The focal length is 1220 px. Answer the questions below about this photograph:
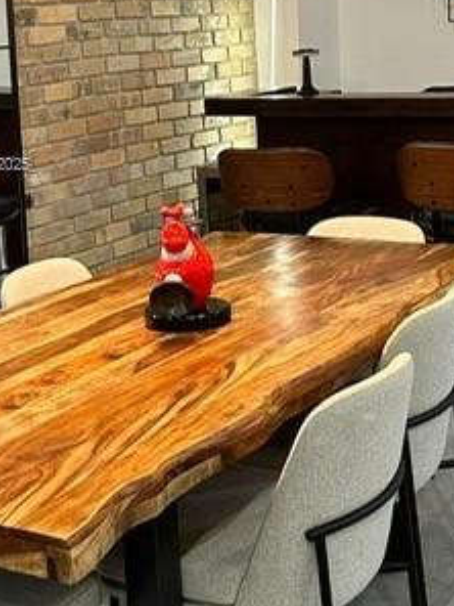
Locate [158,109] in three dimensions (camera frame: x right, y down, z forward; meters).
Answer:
(-0.33, -0.92, 5.80)

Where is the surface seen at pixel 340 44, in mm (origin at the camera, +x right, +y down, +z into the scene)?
(622, -1417, 6567)

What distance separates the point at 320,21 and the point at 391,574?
3751 mm

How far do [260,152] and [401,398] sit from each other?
2.51 meters

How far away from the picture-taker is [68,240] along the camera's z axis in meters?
5.34

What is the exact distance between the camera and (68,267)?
11.8 ft

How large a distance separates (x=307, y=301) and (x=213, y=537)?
2.63ft

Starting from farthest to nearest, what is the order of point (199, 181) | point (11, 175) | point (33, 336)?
point (199, 181) → point (11, 175) → point (33, 336)

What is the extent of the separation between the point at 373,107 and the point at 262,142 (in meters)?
0.69

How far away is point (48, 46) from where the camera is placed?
5.11 m

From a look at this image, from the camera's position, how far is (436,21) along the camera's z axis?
625 cm

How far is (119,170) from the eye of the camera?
558cm

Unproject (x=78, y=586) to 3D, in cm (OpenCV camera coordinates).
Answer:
(-27, 52, 233)

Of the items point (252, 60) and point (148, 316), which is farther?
point (252, 60)

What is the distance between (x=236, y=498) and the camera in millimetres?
2705

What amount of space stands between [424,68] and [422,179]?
213 cm

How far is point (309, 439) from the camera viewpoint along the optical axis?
7.05 ft

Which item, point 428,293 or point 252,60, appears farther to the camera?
point 252,60

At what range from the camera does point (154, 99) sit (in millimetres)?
5768

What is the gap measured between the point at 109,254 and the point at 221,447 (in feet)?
11.4

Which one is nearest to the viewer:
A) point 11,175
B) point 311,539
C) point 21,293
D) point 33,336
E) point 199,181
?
point 311,539

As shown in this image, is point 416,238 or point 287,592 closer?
point 287,592

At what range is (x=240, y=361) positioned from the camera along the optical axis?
2.62 m
